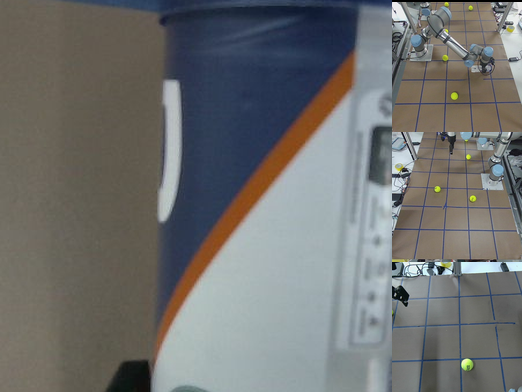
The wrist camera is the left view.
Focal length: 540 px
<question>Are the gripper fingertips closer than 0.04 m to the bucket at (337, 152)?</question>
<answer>no</answer>
